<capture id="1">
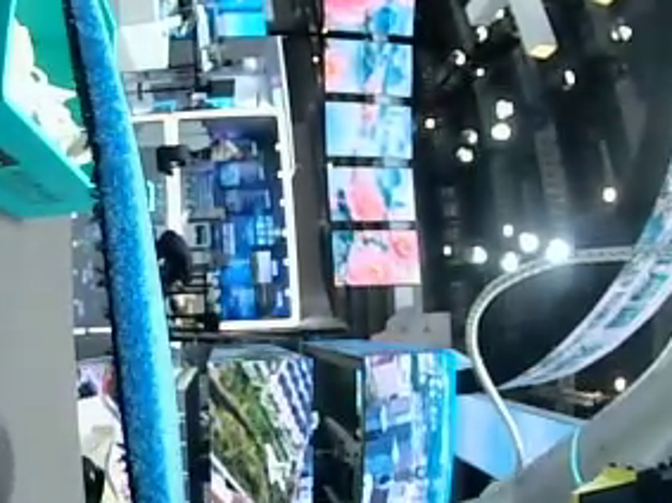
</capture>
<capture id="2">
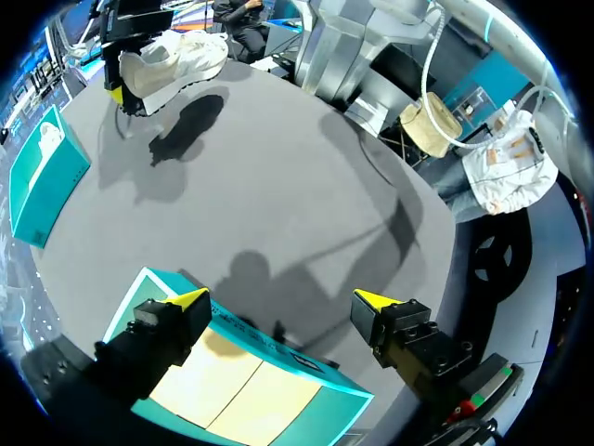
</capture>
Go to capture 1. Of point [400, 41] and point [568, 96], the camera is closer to point [568, 96].
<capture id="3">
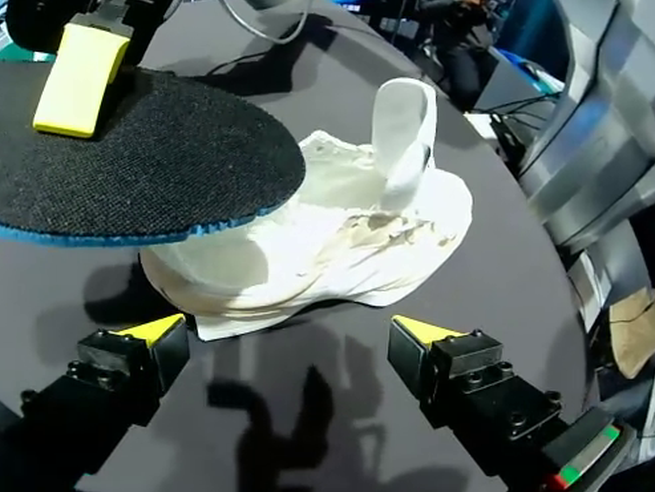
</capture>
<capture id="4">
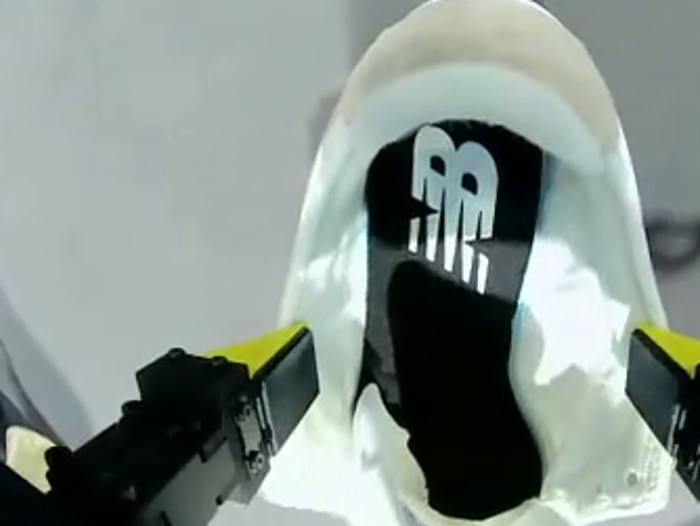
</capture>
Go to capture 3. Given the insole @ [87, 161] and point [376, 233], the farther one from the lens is point [376, 233].
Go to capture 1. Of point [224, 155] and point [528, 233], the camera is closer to point [528, 233].
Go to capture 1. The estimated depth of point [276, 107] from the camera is 6.6 m.
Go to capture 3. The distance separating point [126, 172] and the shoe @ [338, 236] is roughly 0.1 m.
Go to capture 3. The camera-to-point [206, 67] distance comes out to 0.4 m.
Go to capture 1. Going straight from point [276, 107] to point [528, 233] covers 3.6 m.
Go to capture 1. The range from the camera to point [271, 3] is 6.7 m.
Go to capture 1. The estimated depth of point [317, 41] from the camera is 6.7 m.
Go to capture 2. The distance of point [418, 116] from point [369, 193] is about 1.7 m.
